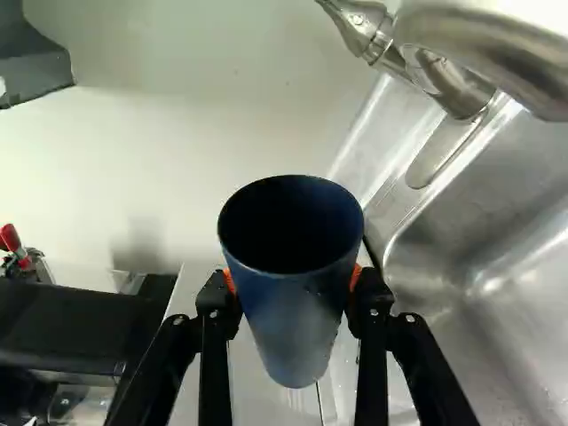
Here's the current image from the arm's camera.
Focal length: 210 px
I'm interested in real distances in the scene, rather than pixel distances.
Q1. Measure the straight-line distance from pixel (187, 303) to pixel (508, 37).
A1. 49.6 centimetres.

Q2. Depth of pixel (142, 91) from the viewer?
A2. 31.9 centimetres.

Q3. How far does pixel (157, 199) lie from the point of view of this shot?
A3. 44.6 centimetres.

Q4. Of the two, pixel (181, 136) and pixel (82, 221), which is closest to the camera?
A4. Pixel (181, 136).

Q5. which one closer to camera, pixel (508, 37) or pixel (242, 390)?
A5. Pixel (508, 37).

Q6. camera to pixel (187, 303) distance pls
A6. 41.2 centimetres.

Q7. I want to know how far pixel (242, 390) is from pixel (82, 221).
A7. 49.1 centimetres.

